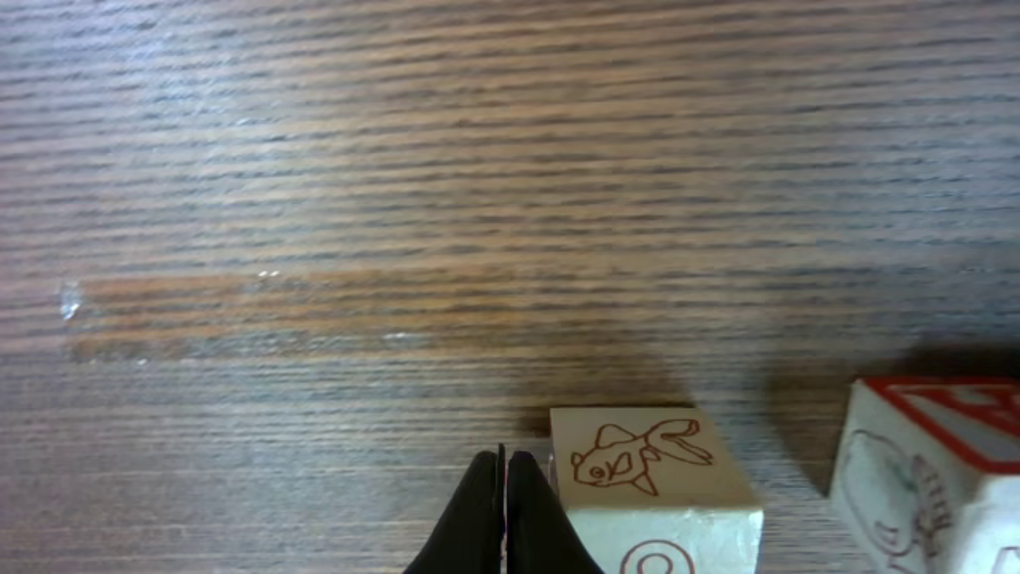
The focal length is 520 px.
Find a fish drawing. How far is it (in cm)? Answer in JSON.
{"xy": [611, 464], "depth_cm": 8.8}
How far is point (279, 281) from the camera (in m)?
0.10
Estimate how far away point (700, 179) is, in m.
0.09
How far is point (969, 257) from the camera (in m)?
0.09
